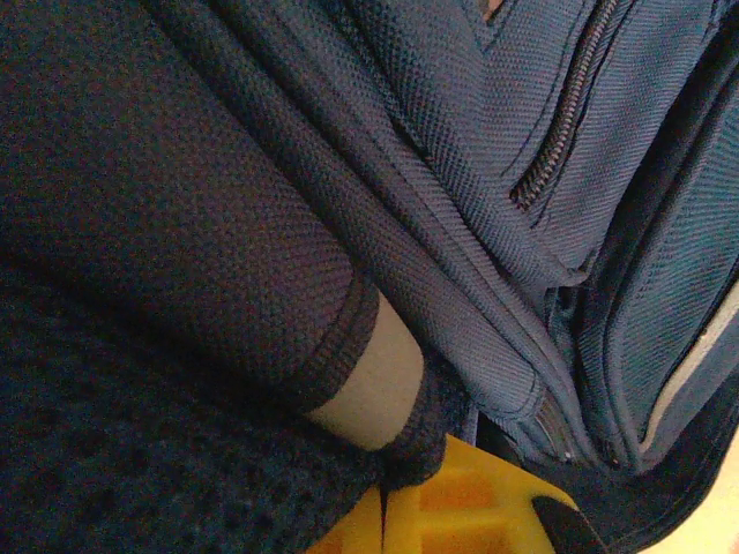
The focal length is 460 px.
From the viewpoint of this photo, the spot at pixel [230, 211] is 2 in away.
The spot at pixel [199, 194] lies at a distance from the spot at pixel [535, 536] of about 2 in.
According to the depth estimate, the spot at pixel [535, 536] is 2 in from the camera.
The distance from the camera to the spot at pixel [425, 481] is 3 in.
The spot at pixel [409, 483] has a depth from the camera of 3 in.
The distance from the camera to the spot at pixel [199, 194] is 2 in.
